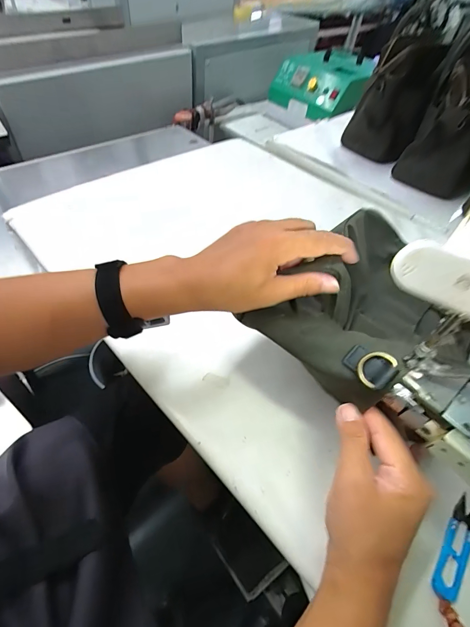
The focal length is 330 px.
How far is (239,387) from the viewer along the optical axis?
39.2cm

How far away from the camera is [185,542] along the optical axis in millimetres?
864

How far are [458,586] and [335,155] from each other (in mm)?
837

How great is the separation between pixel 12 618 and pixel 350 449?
0.374m

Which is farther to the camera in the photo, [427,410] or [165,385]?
[165,385]

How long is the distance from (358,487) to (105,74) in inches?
49.03

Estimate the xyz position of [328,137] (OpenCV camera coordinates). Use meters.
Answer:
(0.238, -0.450, 0.910)

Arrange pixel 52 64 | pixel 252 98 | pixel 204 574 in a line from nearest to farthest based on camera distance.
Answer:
pixel 204 574 < pixel 52 64 < pixel 252 98

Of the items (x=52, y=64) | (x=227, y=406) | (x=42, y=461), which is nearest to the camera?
(x=227, y=406)

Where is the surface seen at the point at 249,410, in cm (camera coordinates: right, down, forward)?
(1.6, 11.2, 37.4)

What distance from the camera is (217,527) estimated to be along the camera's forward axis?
0.763 m

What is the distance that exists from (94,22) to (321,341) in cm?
158.6

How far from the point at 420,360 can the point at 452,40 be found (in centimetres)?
73.1

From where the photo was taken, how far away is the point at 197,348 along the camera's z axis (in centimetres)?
40.8

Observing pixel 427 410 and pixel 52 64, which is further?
pixel 52 64

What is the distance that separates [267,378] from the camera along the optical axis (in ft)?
1.309

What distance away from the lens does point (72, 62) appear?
3.160ft

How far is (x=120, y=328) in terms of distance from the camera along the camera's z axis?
0.977ft

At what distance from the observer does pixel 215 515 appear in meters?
0.765

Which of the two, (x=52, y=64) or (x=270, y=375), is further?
(x=52, y=64)

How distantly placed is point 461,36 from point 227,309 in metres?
0.734

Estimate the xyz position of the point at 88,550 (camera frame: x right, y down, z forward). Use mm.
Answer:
(-168, 273, 351)

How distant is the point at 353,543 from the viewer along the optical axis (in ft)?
0.765
